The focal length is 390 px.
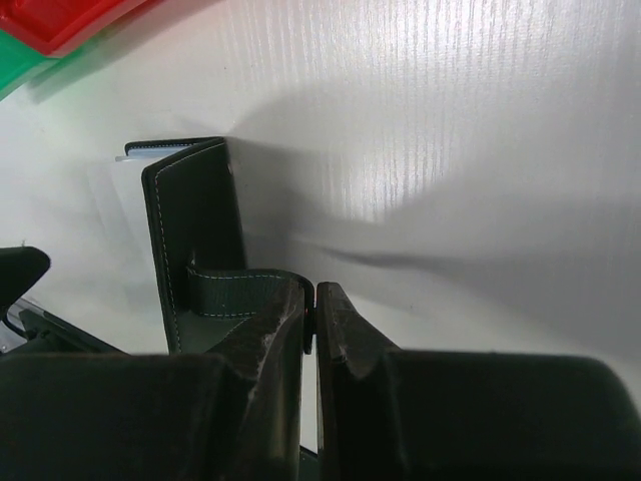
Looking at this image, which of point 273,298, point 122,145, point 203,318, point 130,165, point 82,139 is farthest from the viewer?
point 82,139

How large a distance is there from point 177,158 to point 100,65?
0.125 meters

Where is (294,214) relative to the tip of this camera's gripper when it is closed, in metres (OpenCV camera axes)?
(-0.011, -0.030, 0.041)

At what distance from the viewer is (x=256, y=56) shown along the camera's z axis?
169mm

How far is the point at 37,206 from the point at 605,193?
1.379ft

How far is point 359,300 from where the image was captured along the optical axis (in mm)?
188

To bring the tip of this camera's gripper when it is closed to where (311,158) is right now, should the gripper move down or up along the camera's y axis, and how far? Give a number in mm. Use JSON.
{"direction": "up", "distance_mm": 54}

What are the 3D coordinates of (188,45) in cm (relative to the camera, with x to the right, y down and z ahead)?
(-6.5, -9.4, 18.7)

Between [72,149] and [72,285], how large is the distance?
15.5 centimetres

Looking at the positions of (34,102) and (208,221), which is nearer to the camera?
(208,221)

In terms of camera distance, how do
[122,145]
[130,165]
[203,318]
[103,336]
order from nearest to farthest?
[203,318], [130,165], [122,145], [103,336]

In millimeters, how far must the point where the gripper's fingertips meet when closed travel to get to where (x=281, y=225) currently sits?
57

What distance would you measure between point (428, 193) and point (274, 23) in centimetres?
9.3

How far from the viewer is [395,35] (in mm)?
136

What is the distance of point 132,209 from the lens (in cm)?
24.1

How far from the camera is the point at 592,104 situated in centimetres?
11.4

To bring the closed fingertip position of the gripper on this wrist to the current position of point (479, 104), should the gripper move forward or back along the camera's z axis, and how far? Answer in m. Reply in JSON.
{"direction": "back", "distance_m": 0.020}

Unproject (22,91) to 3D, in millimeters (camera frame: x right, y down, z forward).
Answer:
(-229, -112, 290)

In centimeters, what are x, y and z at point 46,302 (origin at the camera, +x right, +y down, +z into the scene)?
(-31.2, 7.0, 43.1)

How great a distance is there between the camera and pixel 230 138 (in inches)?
7.65

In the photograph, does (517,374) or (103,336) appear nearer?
(517,374)

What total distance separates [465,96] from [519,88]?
0.054ft

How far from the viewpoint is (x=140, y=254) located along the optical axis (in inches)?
10.89

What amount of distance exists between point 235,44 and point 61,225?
26.5 cm

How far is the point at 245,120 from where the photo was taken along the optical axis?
185mm

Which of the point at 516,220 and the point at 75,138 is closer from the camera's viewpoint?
the point at 516,220

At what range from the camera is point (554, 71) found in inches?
4.56
